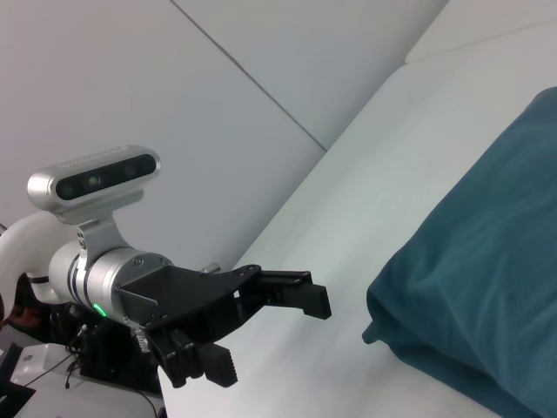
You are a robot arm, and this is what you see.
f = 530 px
depth to the spot at pixel x=497, y=395: 29.3 cm
the spot at pixel x=483, y=128 vs the spot at pixel x=93, y=369 closest: the spot at pixel x=483, y=128
the spot at pixel x=7, y=55 z-depth: 72.5 cm
range to the spot at pixel x=149, y=246: 83.5 cm
